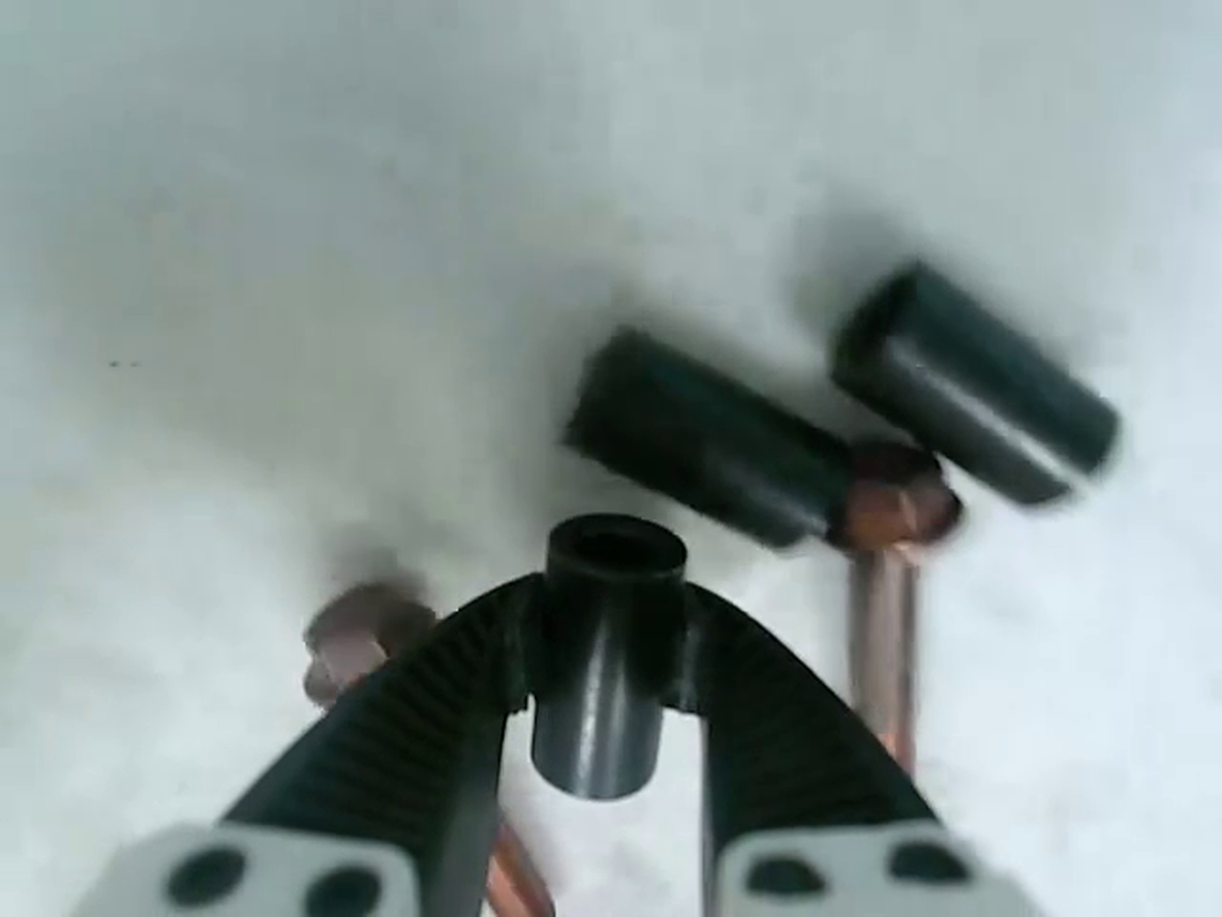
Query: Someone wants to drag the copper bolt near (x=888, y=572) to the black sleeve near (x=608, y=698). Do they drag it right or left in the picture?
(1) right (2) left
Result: 2
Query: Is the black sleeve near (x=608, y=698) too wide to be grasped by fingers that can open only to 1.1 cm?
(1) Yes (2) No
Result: 1
